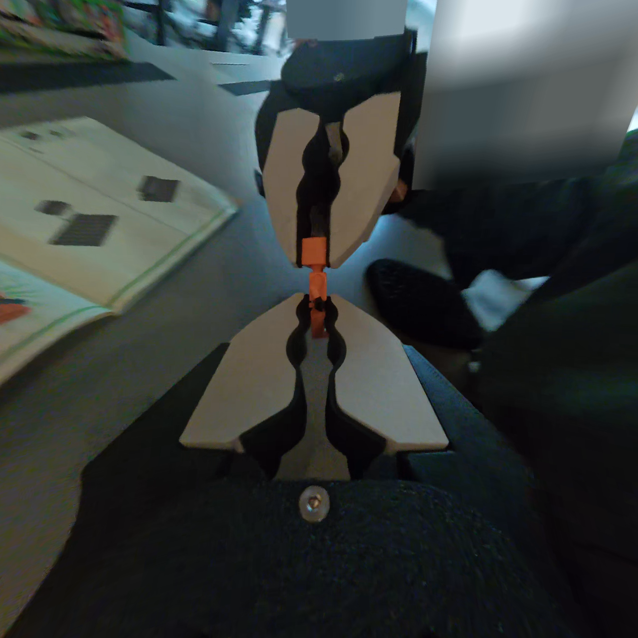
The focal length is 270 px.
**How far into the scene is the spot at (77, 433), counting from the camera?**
I'd say 13.5 cm.

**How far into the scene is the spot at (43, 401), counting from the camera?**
I'd say 13.6 cm.

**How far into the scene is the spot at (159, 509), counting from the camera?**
I'd say 4.8 cm.

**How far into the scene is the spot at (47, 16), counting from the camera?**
I'd say 31.1 cm.

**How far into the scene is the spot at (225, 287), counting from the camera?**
I'd say 23.3 cm.

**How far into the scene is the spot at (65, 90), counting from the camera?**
I'd say 29.8 cm.

